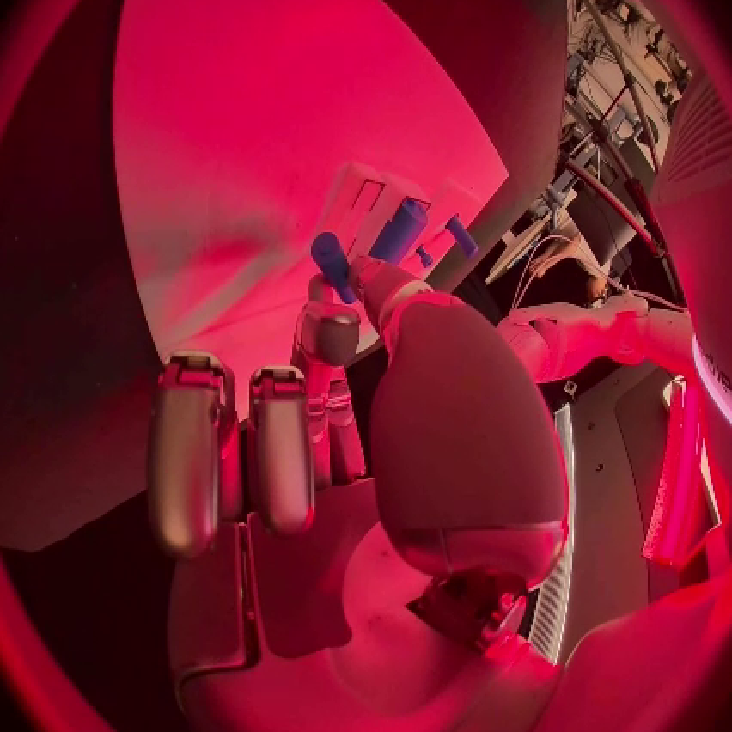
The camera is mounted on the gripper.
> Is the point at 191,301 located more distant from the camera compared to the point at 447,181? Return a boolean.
false
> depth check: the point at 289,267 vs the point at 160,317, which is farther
point at 289,267
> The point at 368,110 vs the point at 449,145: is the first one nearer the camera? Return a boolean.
true
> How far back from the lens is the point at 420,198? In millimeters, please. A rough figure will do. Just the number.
140
